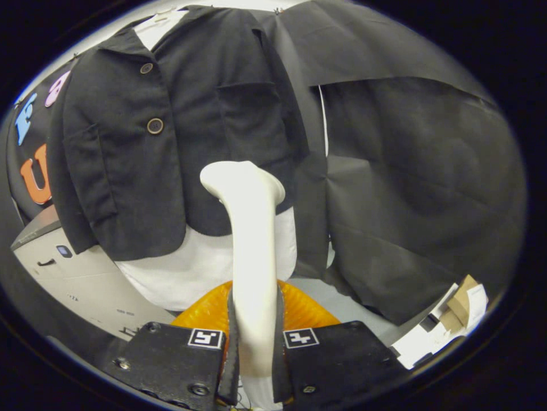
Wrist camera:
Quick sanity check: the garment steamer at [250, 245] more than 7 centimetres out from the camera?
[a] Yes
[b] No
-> [a]
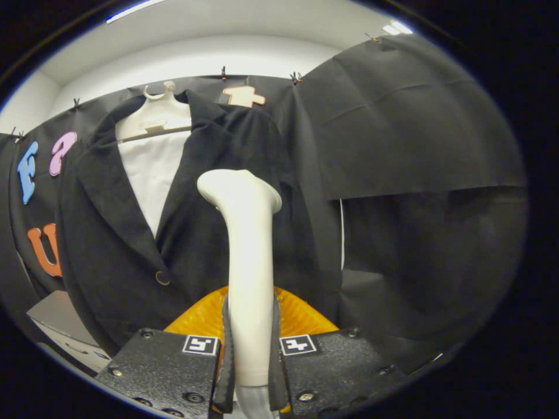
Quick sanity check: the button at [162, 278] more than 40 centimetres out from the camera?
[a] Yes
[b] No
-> [b]
